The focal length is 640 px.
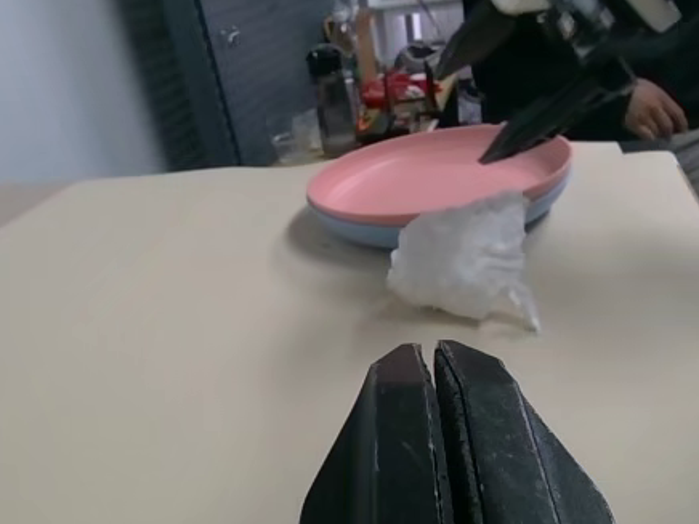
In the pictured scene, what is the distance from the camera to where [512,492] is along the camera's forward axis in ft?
0.202

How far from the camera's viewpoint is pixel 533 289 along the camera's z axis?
1.168 feet

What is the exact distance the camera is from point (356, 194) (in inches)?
20.10

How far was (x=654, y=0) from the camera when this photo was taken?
0.814ft

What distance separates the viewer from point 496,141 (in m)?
0.349

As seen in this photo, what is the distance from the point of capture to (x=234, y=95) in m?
1.201

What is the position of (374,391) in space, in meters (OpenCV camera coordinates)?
(0.003, 0.016, 0.078)

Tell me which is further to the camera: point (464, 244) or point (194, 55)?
point (194, 55)

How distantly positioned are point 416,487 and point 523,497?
1.1 cm

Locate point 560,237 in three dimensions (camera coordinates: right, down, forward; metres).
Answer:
(0.136, -0.015, 0.407)

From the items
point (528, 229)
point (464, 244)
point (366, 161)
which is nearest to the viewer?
point (464, 244)

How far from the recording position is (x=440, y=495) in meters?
0.063

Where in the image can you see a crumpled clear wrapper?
(467, 258)

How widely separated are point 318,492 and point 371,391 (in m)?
0.014

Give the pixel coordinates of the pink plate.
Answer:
(443, 173)

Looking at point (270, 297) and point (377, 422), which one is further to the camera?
point (270, 297)

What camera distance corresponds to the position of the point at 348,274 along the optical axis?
0.406m

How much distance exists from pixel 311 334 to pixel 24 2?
33.22 inches

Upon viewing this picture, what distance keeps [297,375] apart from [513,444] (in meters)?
0.257

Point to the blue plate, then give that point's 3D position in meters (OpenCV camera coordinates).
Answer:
(351, 228), at (0.002, -0.022, 0.421)
